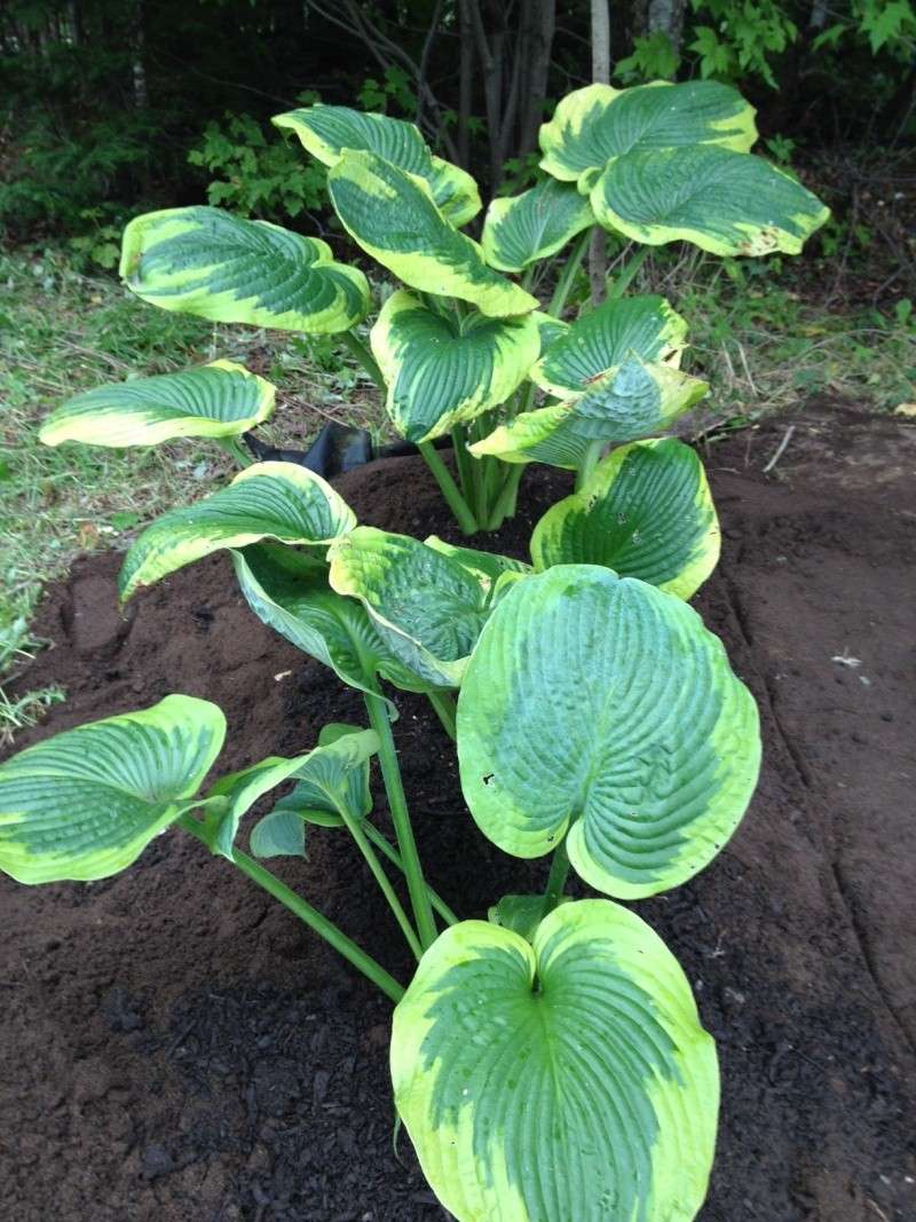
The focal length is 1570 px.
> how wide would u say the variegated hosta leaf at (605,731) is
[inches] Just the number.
7.9
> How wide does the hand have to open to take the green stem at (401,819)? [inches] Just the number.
0.5
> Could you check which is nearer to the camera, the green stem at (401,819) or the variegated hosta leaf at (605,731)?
variegated hosta leaf
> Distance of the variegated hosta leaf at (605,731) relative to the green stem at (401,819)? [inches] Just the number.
9.1
